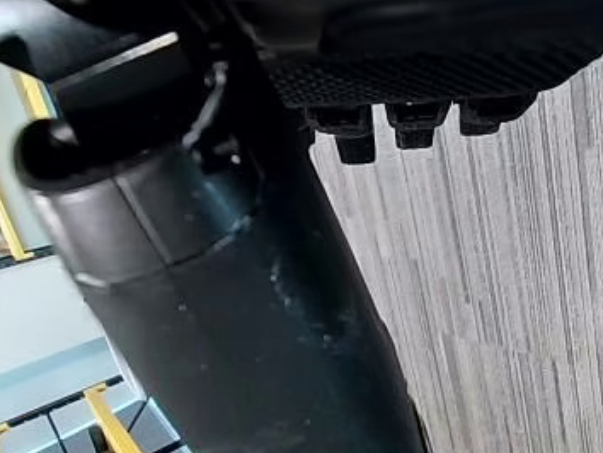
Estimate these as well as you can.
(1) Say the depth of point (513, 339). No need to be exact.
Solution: 0.90 meters
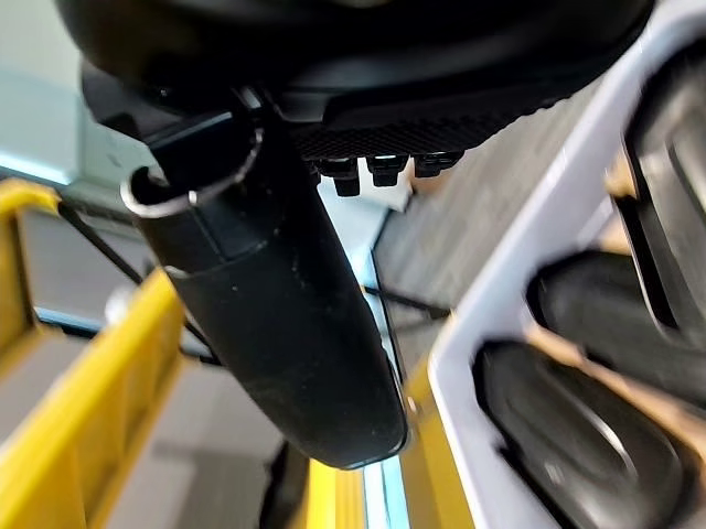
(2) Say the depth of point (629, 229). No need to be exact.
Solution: 0.29 meters
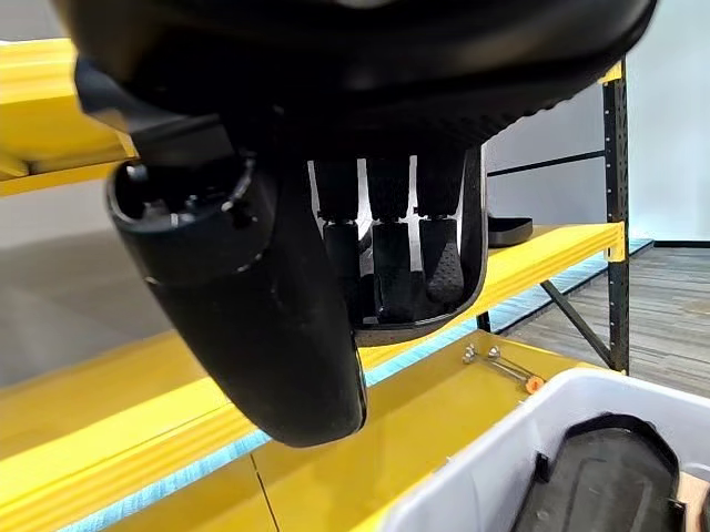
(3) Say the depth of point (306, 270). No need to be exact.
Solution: 0.06 meters
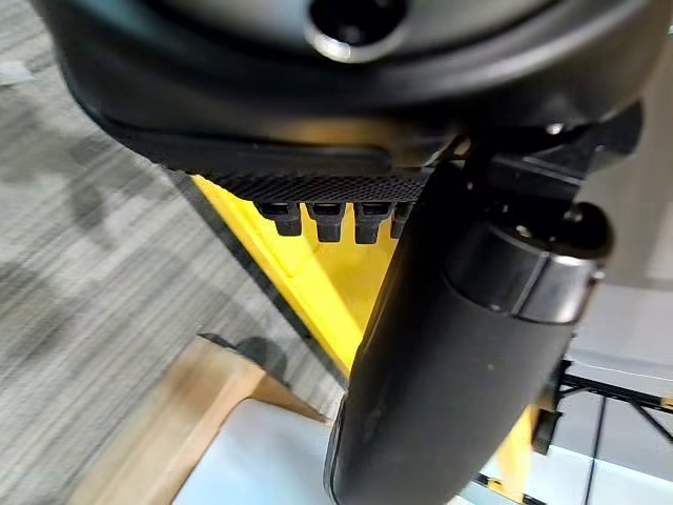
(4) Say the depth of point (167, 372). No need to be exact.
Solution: 0.67 meters
